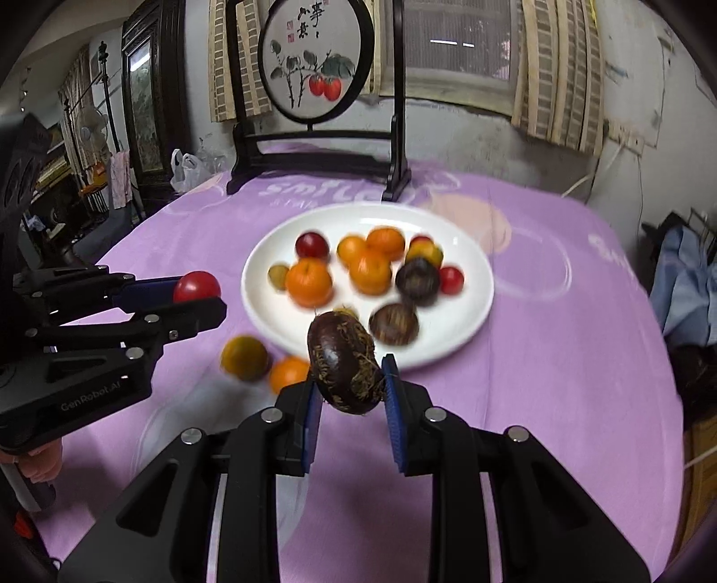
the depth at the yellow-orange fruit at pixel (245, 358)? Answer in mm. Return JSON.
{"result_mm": 201}
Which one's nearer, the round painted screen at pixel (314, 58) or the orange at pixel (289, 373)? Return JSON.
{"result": "orange"}
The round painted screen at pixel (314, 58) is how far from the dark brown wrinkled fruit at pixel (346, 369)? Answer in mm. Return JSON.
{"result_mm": 487}
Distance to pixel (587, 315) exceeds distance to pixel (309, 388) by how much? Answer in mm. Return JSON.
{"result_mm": 136}
